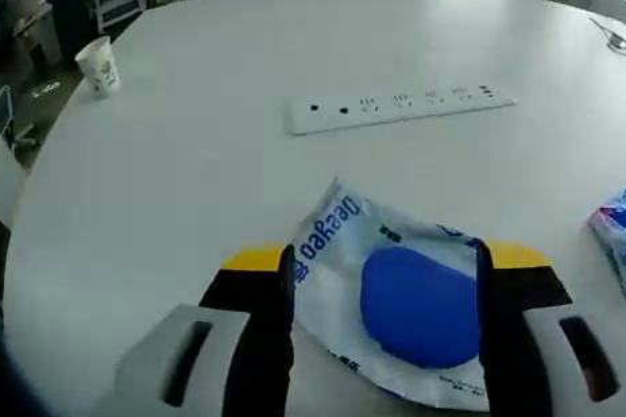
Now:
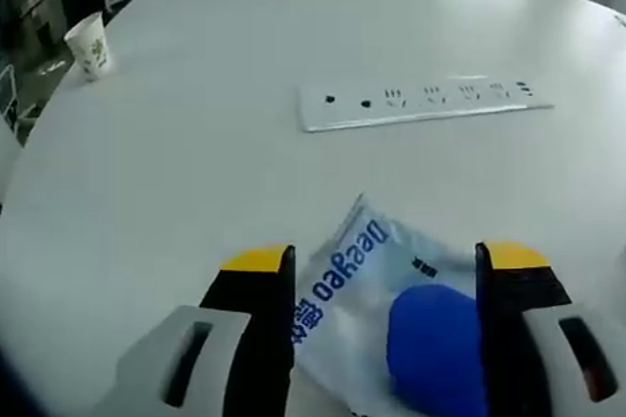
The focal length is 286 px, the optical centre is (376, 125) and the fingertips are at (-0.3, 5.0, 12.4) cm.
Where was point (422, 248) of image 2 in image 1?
[388, 219]
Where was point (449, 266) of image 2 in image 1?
[412, 233]
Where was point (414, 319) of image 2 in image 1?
[383, 275]
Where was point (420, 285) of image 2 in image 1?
[387, 248]
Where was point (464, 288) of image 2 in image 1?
[427, 251]
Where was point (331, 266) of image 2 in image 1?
[314, 230]
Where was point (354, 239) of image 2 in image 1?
[332, 210]
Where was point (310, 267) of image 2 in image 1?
[298, 232]
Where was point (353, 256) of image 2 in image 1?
[331, 223]
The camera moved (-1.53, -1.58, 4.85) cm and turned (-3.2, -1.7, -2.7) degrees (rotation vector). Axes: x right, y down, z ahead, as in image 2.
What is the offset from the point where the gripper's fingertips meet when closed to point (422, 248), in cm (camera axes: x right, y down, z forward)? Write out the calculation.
In image 1: (388, 219)
Lens distortion: too large to triangulate
Depth ~ 16.2 cm
Right of the camera ~ 2.9 cm
Down from the camera ~ 7.6 cm
From the fingertips = (right, down, depth) - fingertips = (2.9, 7.6, 16.2) - (-0.3, 5.0, 12.4) = (3.2, 2.6, 3.8) cm
Is that point where the fingertips would close? no
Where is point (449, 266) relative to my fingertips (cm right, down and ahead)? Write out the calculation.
In image 1: (412, 233)
Lens distortion: too large to triangulate
Depth ~ 15.5 cm
Right of the camera ~ 4.5 cm
Down from the camera ~ 8.6 cm
From the fingertips = (right, down, depth) - fingertips = (4.5, 8.6, 15.5) - (-0.3, 5.0, 12.4) = (4.8, 3.6, 3.1) cm
Is that point where the fingertips would close? no
